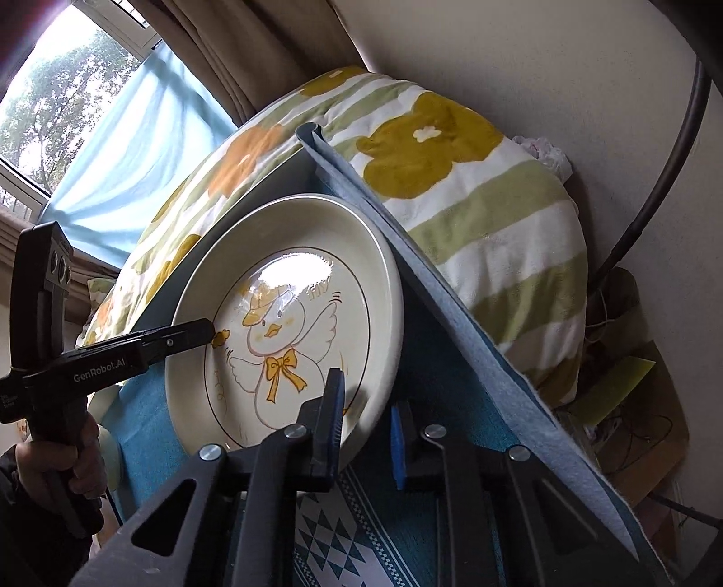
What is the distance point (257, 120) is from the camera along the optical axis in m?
0.704

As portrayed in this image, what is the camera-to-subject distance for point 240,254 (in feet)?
0.603

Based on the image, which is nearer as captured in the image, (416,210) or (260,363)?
(260,363)

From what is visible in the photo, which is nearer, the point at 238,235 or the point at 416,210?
the point at 238,235

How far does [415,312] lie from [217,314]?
5.62 inches

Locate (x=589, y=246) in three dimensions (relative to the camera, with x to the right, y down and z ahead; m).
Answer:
(0.514, -0.138, 0.460)

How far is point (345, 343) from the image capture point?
0.448 feet

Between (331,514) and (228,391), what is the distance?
0.097 meters

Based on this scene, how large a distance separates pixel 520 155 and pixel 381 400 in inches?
15.27

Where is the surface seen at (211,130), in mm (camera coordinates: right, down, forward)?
(-701, -823, 953)

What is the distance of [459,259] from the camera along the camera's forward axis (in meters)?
0.322

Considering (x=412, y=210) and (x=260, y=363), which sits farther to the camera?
(x=412, y=210)

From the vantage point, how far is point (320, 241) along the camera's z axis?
0.161m

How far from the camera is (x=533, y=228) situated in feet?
0.939

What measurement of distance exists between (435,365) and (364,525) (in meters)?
0.089

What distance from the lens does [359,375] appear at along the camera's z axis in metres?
0.126

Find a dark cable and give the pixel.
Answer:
[655, 190]

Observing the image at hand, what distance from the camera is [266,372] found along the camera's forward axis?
0.151 meters
